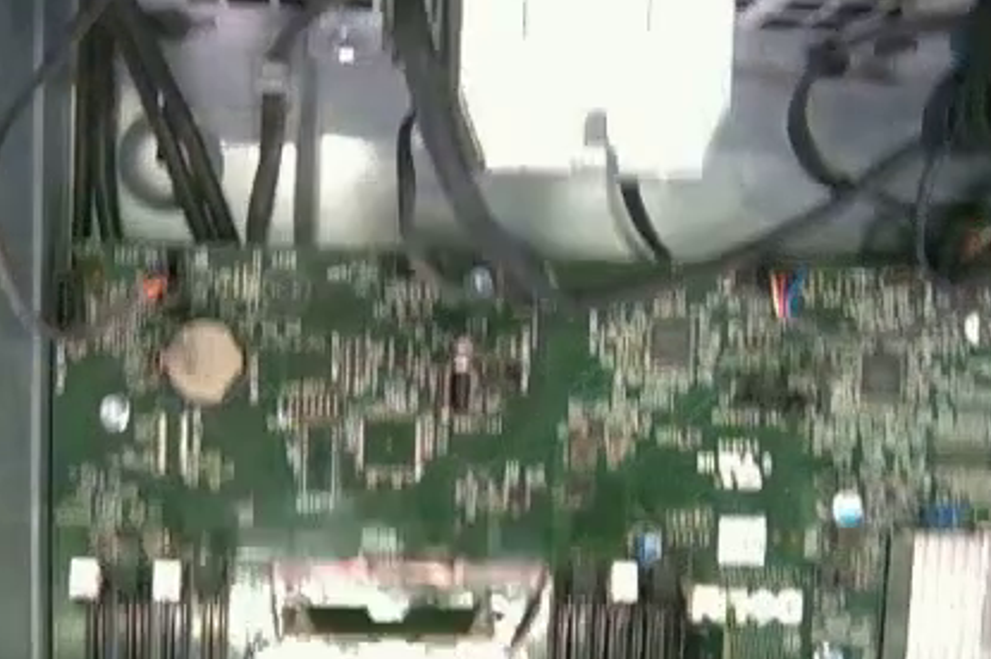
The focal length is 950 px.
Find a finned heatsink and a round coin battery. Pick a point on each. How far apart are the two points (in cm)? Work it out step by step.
Finned heatsink: pixel (982, 614), depth ≈ 25.0 cm
Round coin battery: pixel (204, 359), depth ≈ 24.4 cm
Difference across the image ≈ 21.7 cm
Depth difference = 25.0 - 24.4 = 0.6 cm
Distance = √(difference across the image² + depth difference²) = √(21.7² + 0.6²) = 21.7 cm
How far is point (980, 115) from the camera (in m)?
0.185
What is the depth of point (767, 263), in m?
0.245
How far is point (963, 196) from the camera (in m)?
0.253
